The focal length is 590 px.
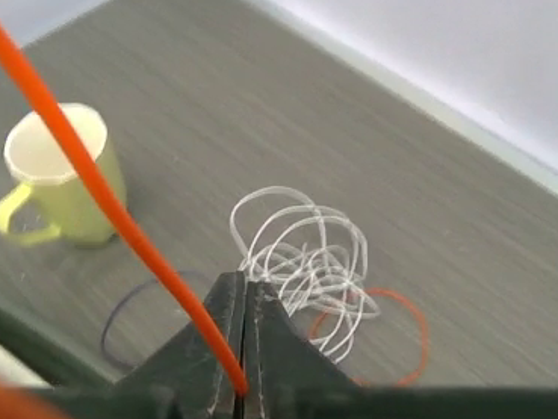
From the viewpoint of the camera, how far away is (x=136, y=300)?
0.51 m

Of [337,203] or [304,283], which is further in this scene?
[337,203]

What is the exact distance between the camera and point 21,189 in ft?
1.50

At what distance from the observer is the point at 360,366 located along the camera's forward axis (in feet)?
1.54

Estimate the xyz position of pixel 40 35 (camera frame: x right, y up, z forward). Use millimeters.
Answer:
(-307, 223, 751)

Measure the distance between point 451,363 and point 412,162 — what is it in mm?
208

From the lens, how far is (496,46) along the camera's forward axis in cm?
56.5

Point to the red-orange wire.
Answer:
[79,156]

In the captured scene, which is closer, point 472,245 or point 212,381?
point 212,381

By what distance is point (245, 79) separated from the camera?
0.67 metres

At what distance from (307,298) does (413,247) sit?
0.356 feet

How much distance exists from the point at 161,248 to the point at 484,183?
1.024 feet

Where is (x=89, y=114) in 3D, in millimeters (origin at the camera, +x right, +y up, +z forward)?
(-157, 79, 487)

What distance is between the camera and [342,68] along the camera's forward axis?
675 mm

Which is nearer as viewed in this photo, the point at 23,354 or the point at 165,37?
the point at 23,354

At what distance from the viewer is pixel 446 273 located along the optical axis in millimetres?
517

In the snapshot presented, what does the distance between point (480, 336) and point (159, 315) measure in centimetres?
26.5

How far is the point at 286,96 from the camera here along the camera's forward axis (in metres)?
0.65
